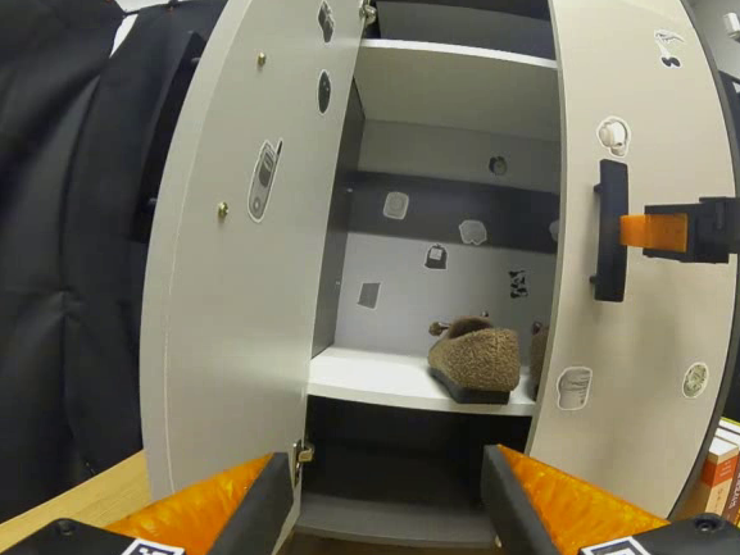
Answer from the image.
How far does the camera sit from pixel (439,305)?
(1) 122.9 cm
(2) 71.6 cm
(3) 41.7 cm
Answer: (2) 71.6 cm
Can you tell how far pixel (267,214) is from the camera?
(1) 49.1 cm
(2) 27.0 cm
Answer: (2) 27.0 cm
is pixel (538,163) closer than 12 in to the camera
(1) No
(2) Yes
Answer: (1) No
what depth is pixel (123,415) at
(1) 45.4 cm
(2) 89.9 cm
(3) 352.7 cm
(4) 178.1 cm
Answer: (2) 89.9 cm
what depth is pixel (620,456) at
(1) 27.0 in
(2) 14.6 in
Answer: (2) 14.6 in
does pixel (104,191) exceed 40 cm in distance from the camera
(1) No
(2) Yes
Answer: (2) Yes
